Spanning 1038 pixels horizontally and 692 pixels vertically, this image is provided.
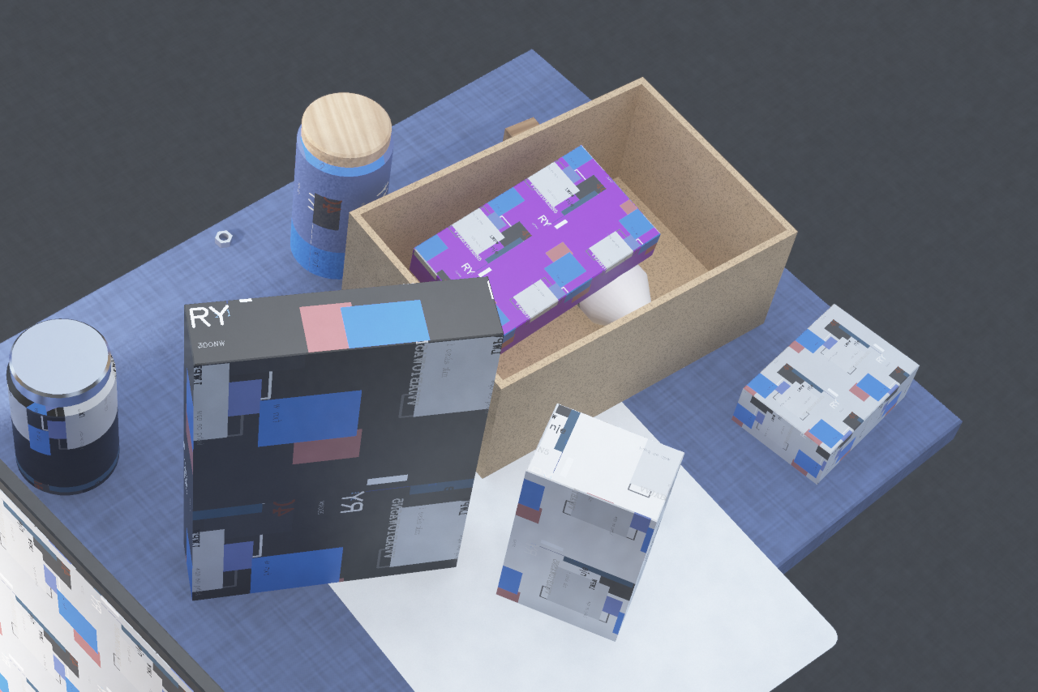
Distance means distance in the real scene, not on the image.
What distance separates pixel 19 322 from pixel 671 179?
0.990 metres

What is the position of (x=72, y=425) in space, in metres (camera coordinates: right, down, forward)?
(-0.320, 0.057, 1.436)

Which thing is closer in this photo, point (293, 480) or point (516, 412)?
point (293, 480)

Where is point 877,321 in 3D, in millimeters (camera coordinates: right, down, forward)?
(458, -32, 2560)

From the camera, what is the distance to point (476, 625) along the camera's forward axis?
1490 millimetres

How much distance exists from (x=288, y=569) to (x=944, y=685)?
1.036m

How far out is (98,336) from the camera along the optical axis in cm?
144.6

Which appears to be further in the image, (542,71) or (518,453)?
(542,71)

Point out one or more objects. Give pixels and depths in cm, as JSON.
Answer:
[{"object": "jar", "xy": [336, 176], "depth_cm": 156.6}]

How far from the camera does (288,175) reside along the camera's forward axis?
257.8cm

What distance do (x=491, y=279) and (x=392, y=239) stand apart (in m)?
0.097

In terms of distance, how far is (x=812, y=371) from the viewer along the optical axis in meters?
1.623

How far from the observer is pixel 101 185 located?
2.526 m

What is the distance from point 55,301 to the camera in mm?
2407

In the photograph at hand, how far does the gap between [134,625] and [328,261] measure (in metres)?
0.730

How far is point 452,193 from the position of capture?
5.335 feet

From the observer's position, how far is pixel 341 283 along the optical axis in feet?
5.485
